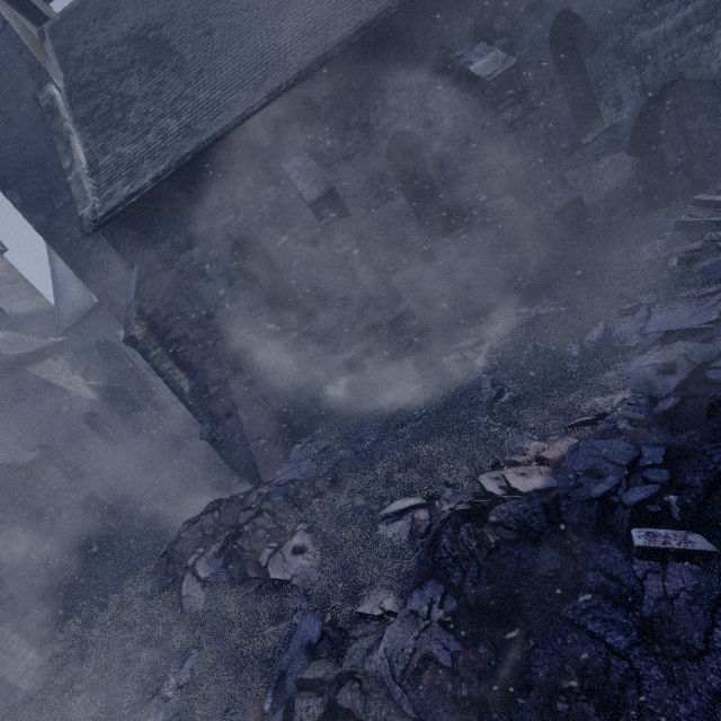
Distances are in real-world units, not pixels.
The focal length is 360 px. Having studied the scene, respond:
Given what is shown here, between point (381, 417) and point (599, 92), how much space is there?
925 cm

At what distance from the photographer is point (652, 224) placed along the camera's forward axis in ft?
29.4

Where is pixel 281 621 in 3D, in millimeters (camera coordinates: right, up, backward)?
(-1161, -3812, -5270)

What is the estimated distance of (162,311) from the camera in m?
8.27

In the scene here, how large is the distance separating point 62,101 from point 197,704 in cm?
1313

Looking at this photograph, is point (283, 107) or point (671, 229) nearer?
point (283, 107)

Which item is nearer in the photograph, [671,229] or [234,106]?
[234,106]

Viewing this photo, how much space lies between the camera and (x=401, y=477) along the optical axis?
6258 millimetres

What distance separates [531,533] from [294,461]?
666cm

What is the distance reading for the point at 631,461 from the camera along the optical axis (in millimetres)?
3959

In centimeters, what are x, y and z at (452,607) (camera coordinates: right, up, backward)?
(96, -259, -378)

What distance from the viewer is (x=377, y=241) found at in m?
8.79

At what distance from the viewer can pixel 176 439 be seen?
18.2 m

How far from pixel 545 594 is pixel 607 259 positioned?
7.49 metres

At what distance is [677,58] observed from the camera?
6605mm

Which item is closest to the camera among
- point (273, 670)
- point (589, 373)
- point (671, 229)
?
point (273, 670)

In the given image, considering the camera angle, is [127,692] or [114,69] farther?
[114,69]

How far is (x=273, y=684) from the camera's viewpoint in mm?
4629

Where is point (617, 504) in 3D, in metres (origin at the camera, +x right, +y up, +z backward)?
(2.68, -1.49, -3.75)

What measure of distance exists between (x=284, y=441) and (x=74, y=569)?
326 inches

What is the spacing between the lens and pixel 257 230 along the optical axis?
331 inches

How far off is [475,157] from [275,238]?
200 inches

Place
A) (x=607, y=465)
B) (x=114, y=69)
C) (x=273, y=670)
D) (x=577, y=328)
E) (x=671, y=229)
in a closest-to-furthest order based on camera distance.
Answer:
(x=607, y=465) < (x=273, y=670) < (x=577, y=328) < (x=671, y=229) < (x=114, y=69)
